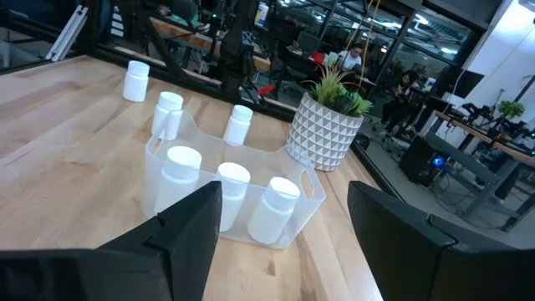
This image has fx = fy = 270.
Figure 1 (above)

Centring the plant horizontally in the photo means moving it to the left.
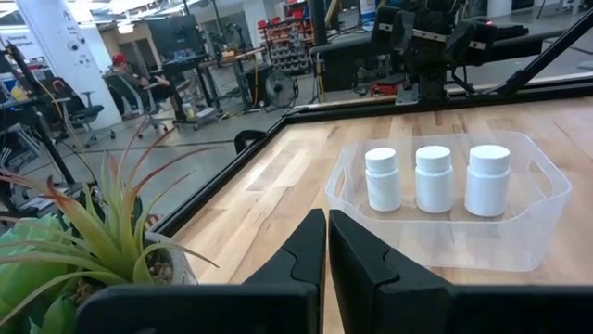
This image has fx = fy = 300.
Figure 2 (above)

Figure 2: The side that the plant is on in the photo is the left.
